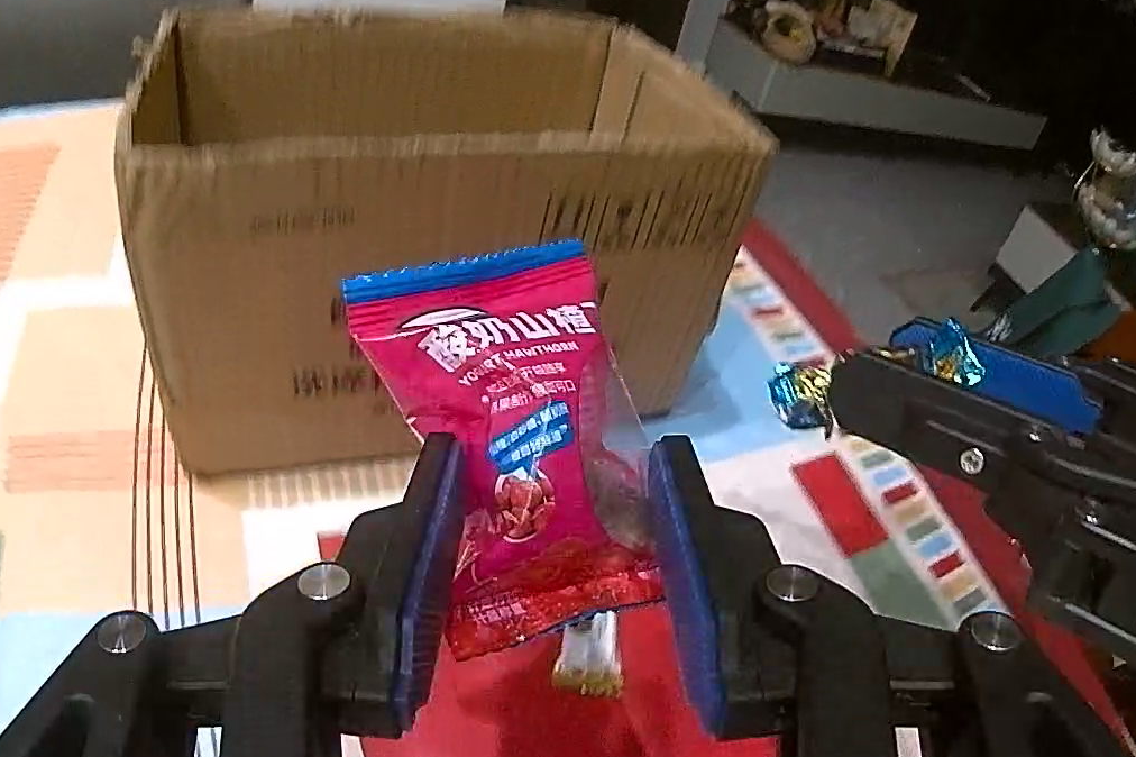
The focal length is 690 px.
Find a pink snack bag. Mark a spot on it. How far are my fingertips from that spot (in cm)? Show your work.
Where the fingertips would meet: at (555, 459), depth ~ 13.1 cm
Pink snack bag: at (567, 547), depth ~ 12.6 cm
Ahead = object depth - fingertip depth = 12.6 - 13.1 = -0.5 cm
Right of the fingertips ~ 0.2 cm
Down from the fingertips ~ 1.7 cm
Straight-line distance = sqrt(ahead**2 + right**2 + down**2) = sqrt((-0.5)**2 + 0.2**2 + 1.7**2) = 1.8 cm
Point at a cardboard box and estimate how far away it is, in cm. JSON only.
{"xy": [286, 152], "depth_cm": 18.4}
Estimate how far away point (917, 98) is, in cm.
241.9
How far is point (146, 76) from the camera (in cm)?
21.1
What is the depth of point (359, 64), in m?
0.316
